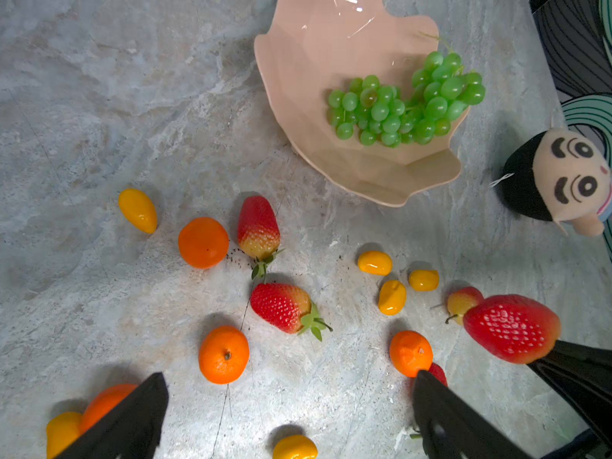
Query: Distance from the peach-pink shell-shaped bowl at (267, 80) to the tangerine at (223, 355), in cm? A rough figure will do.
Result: 23 cm
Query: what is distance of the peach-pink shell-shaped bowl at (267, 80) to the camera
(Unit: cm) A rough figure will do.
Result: 23 cm
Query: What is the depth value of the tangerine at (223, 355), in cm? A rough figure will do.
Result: 20 cm
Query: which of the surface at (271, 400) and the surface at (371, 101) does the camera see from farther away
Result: the surface at (371, 101)
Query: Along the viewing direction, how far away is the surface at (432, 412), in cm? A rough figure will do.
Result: 8 cm
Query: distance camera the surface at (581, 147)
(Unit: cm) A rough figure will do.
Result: 34 cm
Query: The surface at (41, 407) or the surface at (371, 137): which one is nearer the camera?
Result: the surface at (41, 407)
